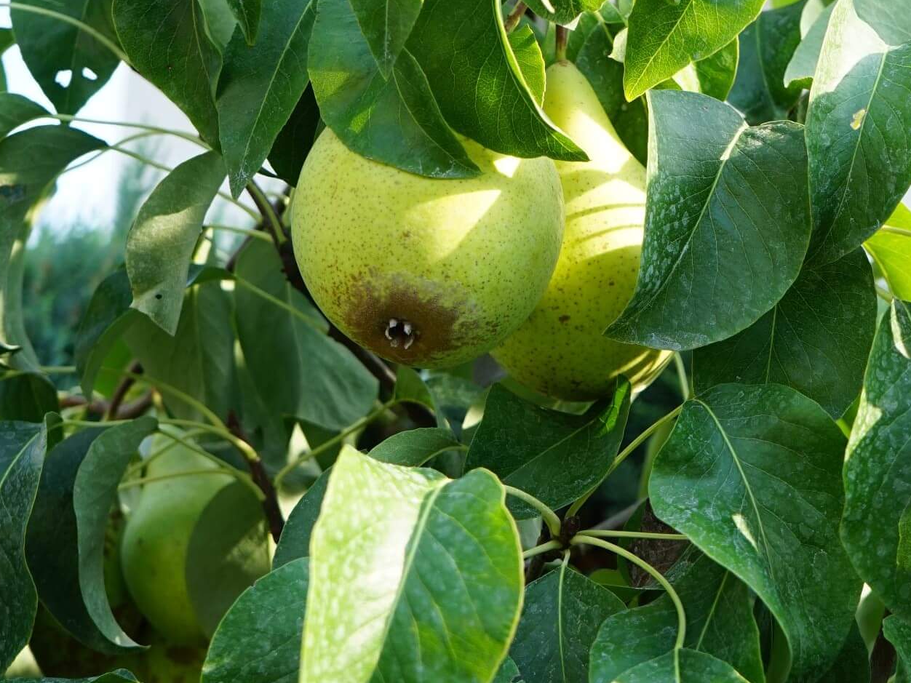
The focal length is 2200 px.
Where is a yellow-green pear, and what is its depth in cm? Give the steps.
Pixel: (586, 260)
Opposite edges: (578, 399), (581, 73)
Size in the image = √((581 - 578)² + (399 - 73)²) = 326 px
Real size ≈ 9.0 cm
Depth = focal length × real size / size in the image = 2200 × 9.0 / 326 = 60.7 cm
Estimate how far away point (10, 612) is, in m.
0.676
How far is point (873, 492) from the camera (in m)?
0.523
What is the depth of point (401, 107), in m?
0.553
